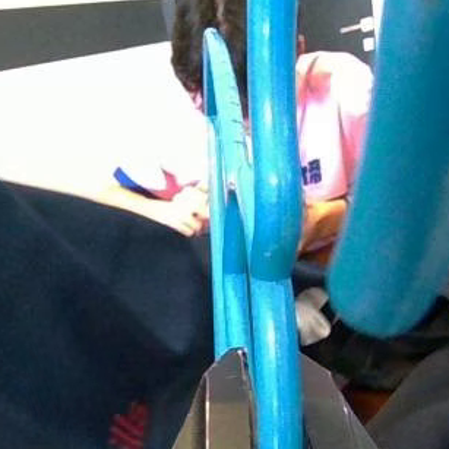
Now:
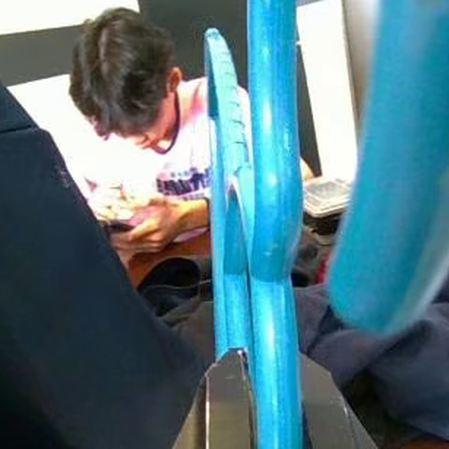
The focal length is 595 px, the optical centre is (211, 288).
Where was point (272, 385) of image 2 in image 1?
moved
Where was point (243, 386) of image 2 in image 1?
on the gripper
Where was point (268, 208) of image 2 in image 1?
moved
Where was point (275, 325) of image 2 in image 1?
moved
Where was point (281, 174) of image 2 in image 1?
moved
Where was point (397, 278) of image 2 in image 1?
on the gripper
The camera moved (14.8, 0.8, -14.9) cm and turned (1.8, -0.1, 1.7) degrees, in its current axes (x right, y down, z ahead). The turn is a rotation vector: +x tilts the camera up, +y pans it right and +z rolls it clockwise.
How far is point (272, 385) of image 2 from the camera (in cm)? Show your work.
In image 1: it moved, so can't triangulate
Estimated depth ≈ 7.4 cm
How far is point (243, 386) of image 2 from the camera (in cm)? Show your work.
In image 1: it moves with the camera, so can't triangulate
Estimated depth ≈ 8.5 cm
